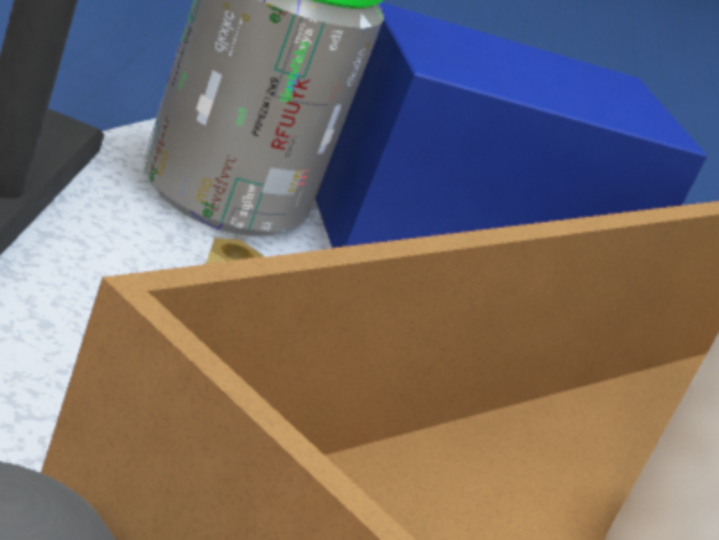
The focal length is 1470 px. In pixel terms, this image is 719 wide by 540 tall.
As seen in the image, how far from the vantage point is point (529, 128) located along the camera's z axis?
1.829 feet

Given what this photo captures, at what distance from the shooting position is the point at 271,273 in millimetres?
377

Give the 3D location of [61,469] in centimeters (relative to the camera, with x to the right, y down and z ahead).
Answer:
(-7.4, 5.0, 36.3)

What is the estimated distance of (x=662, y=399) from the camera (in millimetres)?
566

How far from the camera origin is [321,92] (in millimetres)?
540

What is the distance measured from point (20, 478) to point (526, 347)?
9.85 inches

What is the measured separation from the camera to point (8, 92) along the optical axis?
481 mm

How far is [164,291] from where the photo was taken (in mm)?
351

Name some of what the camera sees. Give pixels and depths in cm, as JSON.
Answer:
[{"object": "box", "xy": [493, 139], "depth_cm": 55.7}, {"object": "jar", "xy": [266, 69], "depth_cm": 53.0}]

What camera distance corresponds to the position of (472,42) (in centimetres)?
60.0

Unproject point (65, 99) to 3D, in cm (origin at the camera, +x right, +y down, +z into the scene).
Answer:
(-12.5, -7.2, 62.1)

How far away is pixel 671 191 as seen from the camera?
1.912 ft
